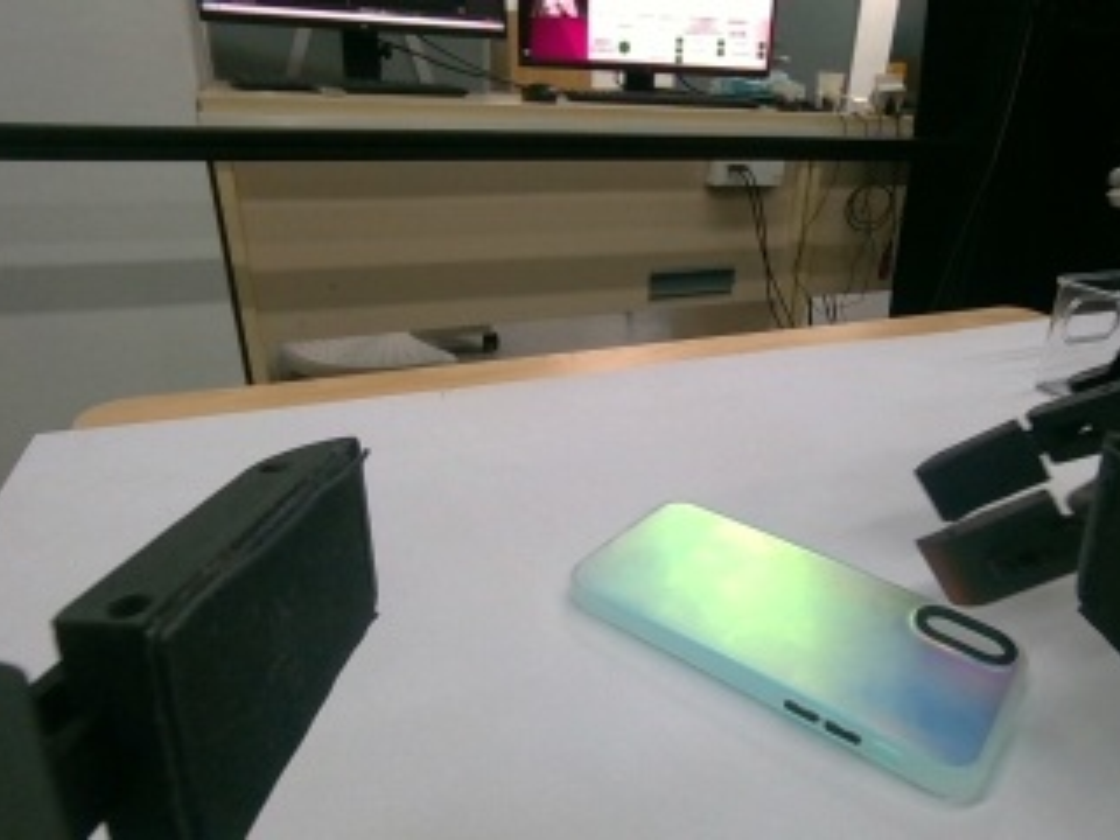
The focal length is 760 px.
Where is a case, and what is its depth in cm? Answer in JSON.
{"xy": [792, 631], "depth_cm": 25.4}
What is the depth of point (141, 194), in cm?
119.5
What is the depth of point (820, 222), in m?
1.760
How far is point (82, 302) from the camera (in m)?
1.216
